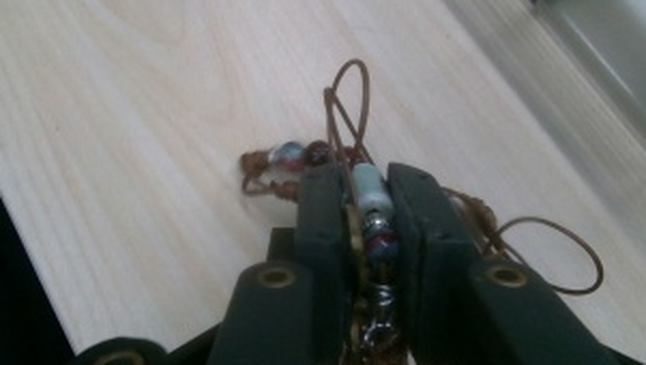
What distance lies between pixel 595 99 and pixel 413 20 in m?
0.059

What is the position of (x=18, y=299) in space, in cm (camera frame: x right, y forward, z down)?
(-11.1, 16.9, 4.2)

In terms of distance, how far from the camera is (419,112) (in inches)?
5.34

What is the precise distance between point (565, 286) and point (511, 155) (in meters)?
0.038

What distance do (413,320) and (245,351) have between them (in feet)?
0.113

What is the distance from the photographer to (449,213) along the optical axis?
0.270 feet

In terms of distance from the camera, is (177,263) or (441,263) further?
(177,263)

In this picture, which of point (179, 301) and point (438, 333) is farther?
point (179, 301)

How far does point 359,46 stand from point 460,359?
0.315 feet

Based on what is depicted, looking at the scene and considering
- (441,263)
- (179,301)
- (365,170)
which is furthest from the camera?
(179,301)

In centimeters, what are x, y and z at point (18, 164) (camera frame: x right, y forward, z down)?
(-8.5, 12.9, -0.5)

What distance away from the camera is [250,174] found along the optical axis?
130mm

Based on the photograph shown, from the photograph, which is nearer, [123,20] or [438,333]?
[438,333]

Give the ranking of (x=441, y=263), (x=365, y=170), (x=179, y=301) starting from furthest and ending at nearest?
(x=179, y=301), (x=365, y=170), (x=441, y=263)

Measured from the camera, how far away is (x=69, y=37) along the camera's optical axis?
139 millimetres

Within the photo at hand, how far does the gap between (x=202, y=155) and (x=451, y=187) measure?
7.0 cm

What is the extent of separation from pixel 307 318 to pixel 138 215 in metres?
0.081

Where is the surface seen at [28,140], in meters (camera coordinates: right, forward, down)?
(-0.083, 0.131, -0.012)

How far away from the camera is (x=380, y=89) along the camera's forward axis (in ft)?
0.450

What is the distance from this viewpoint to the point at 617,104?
138mm

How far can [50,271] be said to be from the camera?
0.403 ft

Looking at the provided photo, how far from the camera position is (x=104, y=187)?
5.05 inches

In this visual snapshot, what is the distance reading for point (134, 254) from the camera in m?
0.124
